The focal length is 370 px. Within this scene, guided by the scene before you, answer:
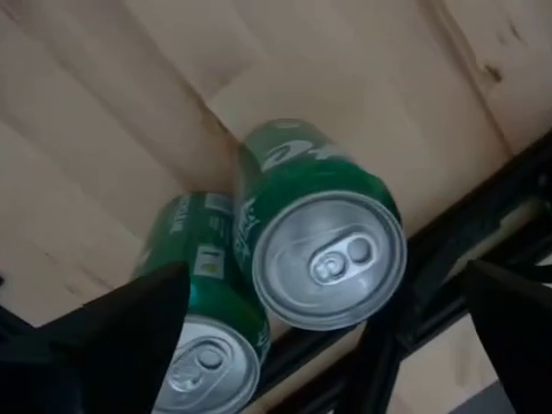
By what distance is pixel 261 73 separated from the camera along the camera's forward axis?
0.710 feet

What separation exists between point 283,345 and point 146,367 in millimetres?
218

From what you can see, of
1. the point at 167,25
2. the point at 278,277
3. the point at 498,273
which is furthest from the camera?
the point at 167,25

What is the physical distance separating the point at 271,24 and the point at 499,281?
178 millimetres

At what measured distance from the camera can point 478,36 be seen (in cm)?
22.0

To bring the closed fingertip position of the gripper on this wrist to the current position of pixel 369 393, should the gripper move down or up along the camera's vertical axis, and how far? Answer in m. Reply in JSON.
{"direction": "down", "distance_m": 0.088}

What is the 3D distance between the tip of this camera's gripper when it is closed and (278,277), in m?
0.022

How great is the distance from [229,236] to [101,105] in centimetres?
11.2

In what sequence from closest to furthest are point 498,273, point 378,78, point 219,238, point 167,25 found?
1. point 498,273
2. point 219,238
3. point 167,25
4. point 378,78

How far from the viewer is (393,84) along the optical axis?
22.6cm

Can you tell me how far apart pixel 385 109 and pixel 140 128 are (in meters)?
0.150

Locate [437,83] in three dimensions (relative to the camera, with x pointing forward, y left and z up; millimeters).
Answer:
(229, -101, 77)

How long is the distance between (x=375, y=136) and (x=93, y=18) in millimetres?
174

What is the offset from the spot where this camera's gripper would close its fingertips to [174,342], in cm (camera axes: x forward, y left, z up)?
(-1.5, 3.9, -1.5)

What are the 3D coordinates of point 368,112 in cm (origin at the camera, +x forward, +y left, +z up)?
(23.2, -5.8, 5.9)

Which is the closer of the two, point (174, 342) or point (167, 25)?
point (174, 342)

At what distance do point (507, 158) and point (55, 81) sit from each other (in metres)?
0.289

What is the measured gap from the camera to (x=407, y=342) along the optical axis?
22.4 cm

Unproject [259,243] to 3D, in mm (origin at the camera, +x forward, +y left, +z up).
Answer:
(122, 5, -12)

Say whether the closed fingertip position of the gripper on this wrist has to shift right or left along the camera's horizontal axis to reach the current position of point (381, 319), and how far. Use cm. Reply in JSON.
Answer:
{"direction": "right", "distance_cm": 5.3}

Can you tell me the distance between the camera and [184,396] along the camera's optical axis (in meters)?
0.141

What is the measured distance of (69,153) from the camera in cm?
22.3

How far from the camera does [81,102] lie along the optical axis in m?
0.213

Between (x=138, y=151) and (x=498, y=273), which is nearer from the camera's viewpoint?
(x=498, y=273)

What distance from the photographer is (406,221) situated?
0.265 m

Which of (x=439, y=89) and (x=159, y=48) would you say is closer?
(x=159, y=48)

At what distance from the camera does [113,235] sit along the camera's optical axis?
24.7cm
